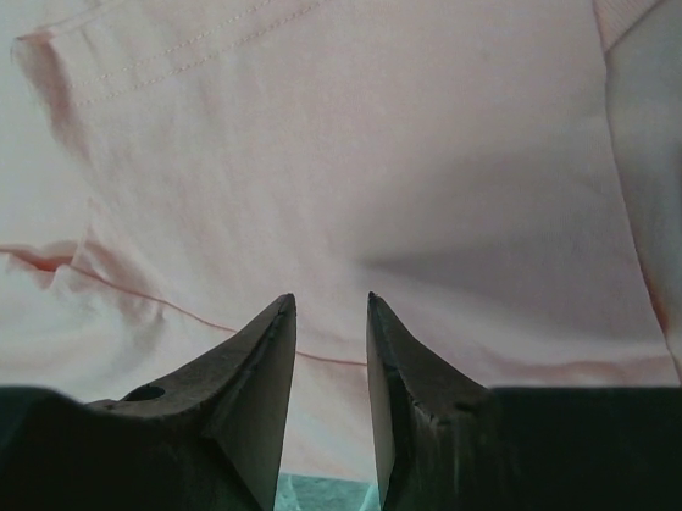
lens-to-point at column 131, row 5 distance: 16.0cm.
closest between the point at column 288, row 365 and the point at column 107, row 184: The point at column 288, row 365.
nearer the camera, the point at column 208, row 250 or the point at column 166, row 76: The point at column 166, row 76.
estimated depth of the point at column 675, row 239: 14.0cm.
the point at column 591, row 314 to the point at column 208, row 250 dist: 14.1cm.
